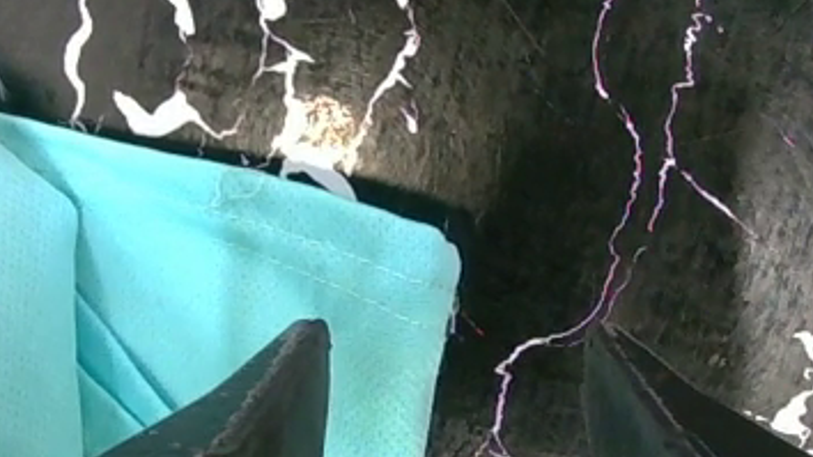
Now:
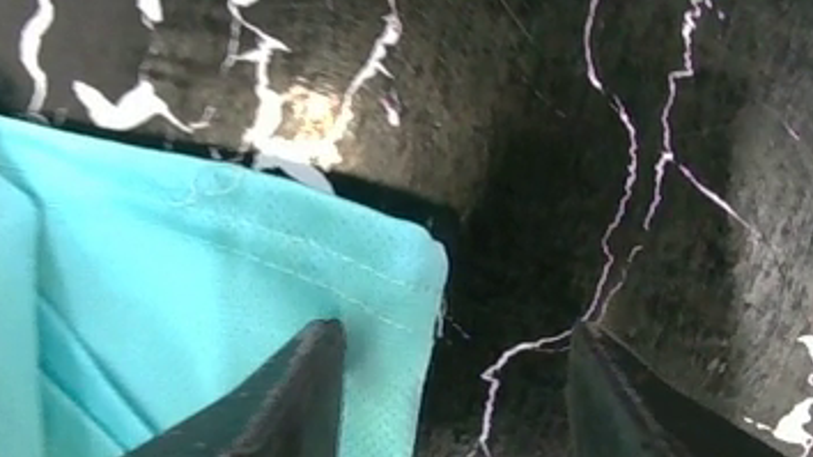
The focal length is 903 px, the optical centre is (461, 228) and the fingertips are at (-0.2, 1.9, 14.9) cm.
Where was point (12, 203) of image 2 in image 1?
[54, 204]
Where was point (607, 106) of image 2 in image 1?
[613, 115]
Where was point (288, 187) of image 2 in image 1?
[308, 192]
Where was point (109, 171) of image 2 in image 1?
[141, 175]
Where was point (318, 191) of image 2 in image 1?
[337, 196]
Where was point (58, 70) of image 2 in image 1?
[98, 80]
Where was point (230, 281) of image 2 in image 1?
[251, 282]
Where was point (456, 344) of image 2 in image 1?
[469, 340]
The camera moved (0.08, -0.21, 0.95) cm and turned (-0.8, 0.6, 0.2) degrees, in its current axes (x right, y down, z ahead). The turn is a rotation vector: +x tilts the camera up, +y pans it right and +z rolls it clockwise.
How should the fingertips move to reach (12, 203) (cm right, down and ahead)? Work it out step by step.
In image 1: (54, 204)
Lens distortion: small
Without the rotation = (54, 204) rotated by (0.8, -0.6, -0.2) degrees = (42, 193)
Shift in x = 42 − 12 = 30 px
Pixels from centre = 42 − 461 = -419 px
Depth = (focal length × move right − pixels from centre × move ahead) / shift = (903 × 0.08 − (-419) × 0.95) / 30 = (72.24 − (-398.05)) / 30 = 470.29 / 30 = 15.7 cm
Right of the camera = (x − centre x) × depth / focal length = (12 − 461) × 15.7 / 903 = -7.8 cm
Down from the camera = (y − centre y) × depth / focal length = (203 − 228) × 15.7 / 903 = -0.4 cm
From the fingertips = (right, down, depth) − fingertips = (-7.8, -0.4, 15.7) − (-0.2, 1.9, 14.9) = (-7.6, -2.3, 0.8) cm
If I closed now, would that point be between the fingertips? no
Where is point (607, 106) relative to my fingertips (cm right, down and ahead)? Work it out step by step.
In image 1: (613, 115)
Lens distortion: small
Without the rotation = (613, 115) rotated by (0.8, -0.6, -0.2) degrees = (603, 102)
Shift in x = 603 − 607 = -4 px, too small to triangulate
Depth ≈ 14.7 cm
Right of the camera = (x − centre x) × depth / focal length = (607 − 461) × 14.7 / 903 = 2.4 cm
Down from the camera = (y − centre y) × depth / focal length = (106 − 228) × 14.7 / 903 = -2.0 cm
From the fingertips = (right, down, depth) − fingertips = (2.4, -2.0, 14.7) − (-0.2, 1.9, 14.9) = (2.6, -3.9, -0.2) cm
If I closed now, would that point be between the fingertips? no
